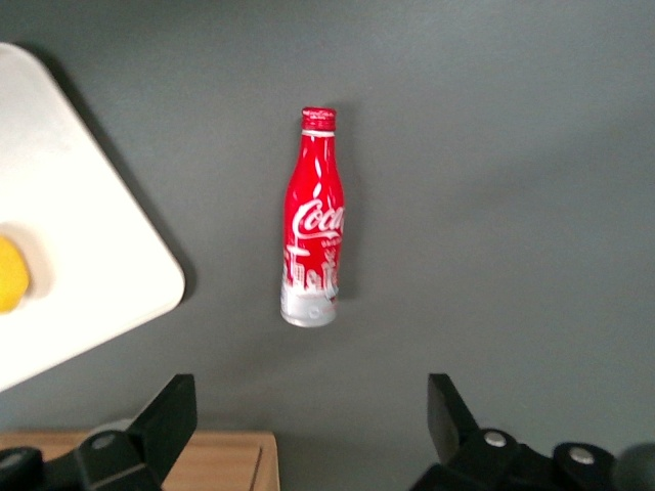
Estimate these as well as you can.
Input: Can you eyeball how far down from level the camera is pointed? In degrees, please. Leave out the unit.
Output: 71
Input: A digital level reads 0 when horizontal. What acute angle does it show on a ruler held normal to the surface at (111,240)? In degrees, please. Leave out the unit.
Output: 89
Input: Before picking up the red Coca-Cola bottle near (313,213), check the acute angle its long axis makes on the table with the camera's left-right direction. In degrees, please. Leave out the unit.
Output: 86
